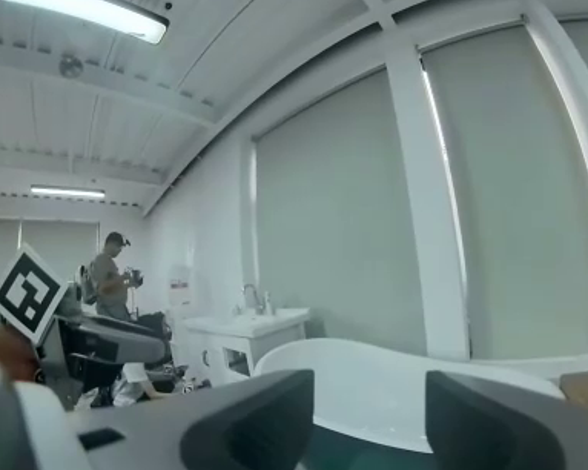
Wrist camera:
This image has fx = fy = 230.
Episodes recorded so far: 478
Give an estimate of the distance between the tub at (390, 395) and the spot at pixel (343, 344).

The estimated distance from the spot at pixel (343, 344) to the tub at (390, 395) is 1.3 feet.

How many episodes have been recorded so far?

So far, 478 episodes have been recorded.

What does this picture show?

It shows a gripper's view of a white room with a bathtub, a sink and a person standing in the background.

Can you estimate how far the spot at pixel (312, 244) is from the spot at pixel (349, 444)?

A straight line from the spot at pixel (349, 444) to the spot at pixel (312, 244) would be 4.7 feet long.

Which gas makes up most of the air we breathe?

Nitrogen makes up most of the air we breathe.

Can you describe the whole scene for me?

A bright white room has a sloping ceiling with lit strip lights and tall windows covered by pale blinds. A white bathtub and a sink on a white cabinet stand along the wall, with dark gripper jaws in the foreground. On the left, a person in a cap stands holding something near some dark equipment and a black-and-white square marker.

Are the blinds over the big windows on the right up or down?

Pulled down

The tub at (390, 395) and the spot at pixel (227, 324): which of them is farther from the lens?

Comparing how far the tub at (390, 395) and the spot at pixel (227, 324) are from the camera, the farther is the spot at pixel (227, 324).

